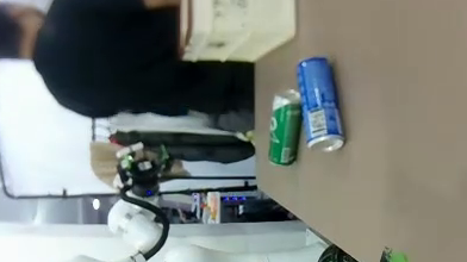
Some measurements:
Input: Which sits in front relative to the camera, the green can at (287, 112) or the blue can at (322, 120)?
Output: The blue can
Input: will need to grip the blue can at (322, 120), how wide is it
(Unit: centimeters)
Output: 5.0cm
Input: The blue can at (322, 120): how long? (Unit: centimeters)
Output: 13.6cm
